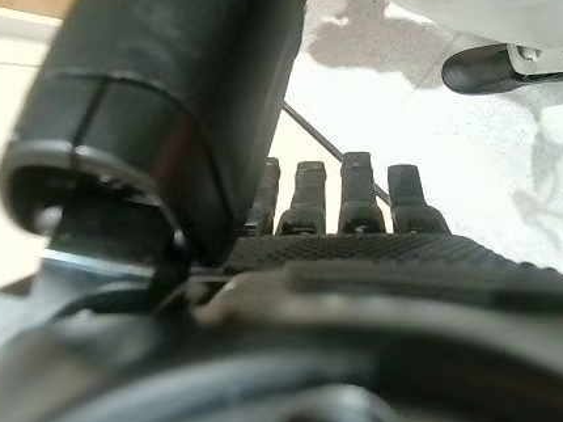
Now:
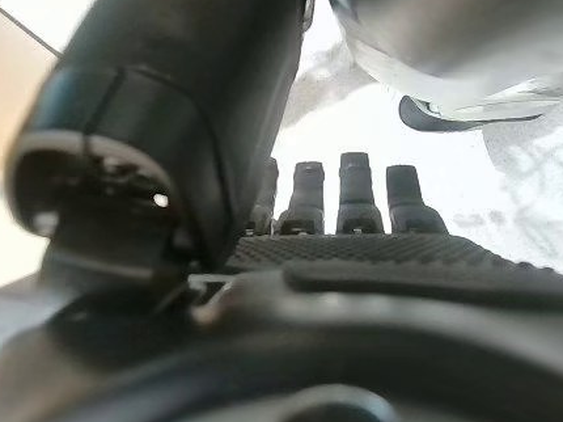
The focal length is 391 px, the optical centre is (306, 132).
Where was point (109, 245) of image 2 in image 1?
on the gripper
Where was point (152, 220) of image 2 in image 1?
on the gripper
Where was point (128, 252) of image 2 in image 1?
on the gripper
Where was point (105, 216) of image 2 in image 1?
on the gripper
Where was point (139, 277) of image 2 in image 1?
on the gripper
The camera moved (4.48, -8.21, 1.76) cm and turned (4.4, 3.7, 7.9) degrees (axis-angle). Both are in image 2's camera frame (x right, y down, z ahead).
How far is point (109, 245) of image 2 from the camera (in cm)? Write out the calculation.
Same point in image 1: it moves with the camera, so can't triangulate
Depth by eye ≈ 5.3 cm
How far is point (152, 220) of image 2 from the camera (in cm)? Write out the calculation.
Same point in image 1: it moves with the camera, so can't triangulate
Depth by eye ≈ 5.6 cm
